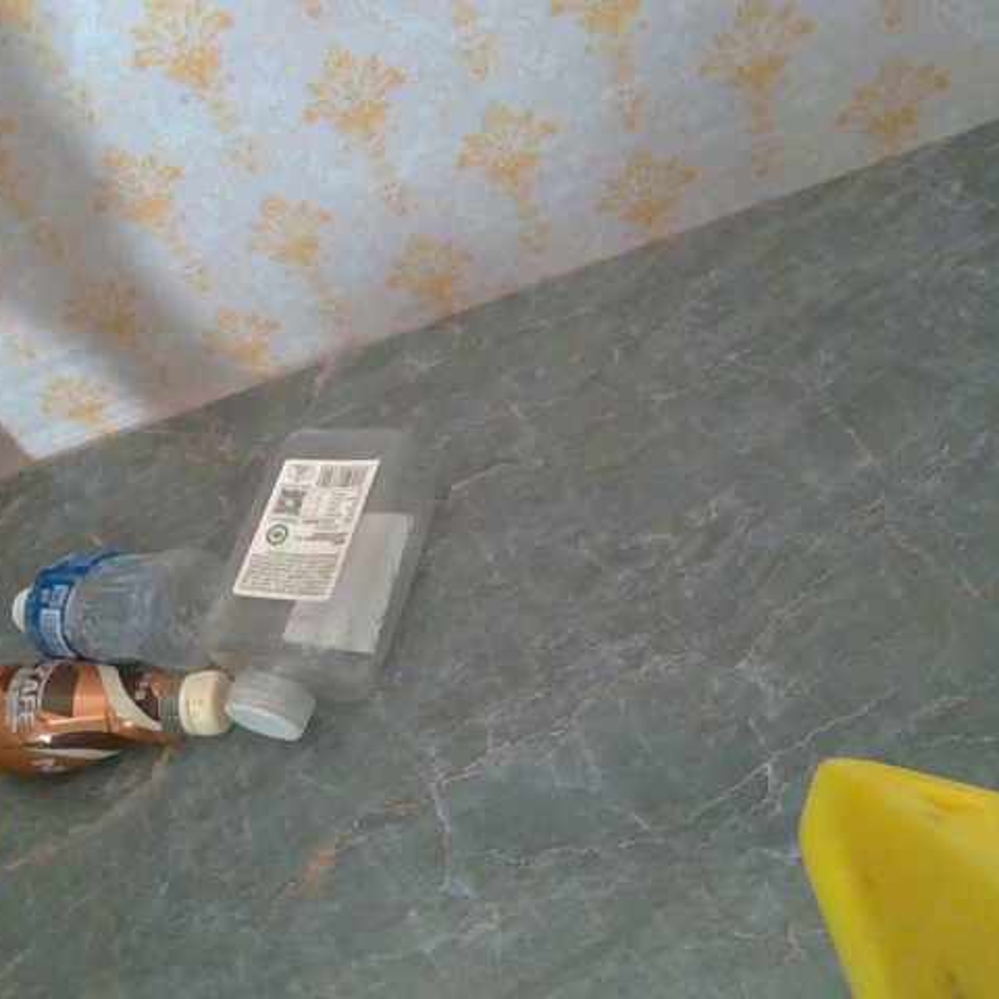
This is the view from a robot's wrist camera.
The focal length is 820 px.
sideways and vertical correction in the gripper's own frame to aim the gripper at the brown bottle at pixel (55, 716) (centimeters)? Left: 17.2 centimeters and down: 20.9 centimeters.
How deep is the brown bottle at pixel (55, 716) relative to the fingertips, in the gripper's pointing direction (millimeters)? 250 millimeters.
